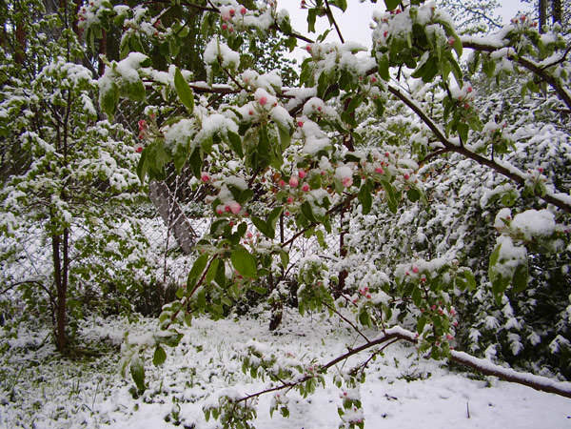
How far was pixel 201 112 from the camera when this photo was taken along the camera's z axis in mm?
622

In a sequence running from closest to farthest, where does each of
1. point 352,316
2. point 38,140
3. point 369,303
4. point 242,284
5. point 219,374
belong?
point 242,284
point 369,303
point 38,140
point 219,374
point 352,316

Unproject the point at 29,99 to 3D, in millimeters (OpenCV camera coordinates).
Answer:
(-1854, -829, 2355)

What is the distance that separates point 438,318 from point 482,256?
6.17 feet

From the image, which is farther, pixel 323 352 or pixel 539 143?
pixel 323 352

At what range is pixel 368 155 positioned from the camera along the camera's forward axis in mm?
982

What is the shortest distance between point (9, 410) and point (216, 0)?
2.87 metres

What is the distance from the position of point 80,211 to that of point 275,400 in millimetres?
2305

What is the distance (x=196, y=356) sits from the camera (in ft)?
10.7

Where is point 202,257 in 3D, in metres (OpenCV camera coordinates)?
(-0.16, 0.08, 0.62)

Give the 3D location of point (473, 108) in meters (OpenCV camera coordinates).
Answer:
(0.61, -0.34, 1.05)

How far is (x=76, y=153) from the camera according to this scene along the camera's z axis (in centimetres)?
274

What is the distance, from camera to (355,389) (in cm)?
137

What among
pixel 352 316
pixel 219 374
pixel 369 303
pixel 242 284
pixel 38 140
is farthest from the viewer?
pixel 352 316

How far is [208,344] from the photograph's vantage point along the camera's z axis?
3.44 meters

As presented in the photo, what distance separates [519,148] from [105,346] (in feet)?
13.5

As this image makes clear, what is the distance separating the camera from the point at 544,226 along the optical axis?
61 cm

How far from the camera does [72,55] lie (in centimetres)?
262

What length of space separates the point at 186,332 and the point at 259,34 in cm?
352

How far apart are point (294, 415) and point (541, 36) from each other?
2561 millimetres

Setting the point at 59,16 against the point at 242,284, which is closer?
the point at 242,284

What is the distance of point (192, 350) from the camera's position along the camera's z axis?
133 inches

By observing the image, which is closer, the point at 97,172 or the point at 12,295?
the point at 97,172
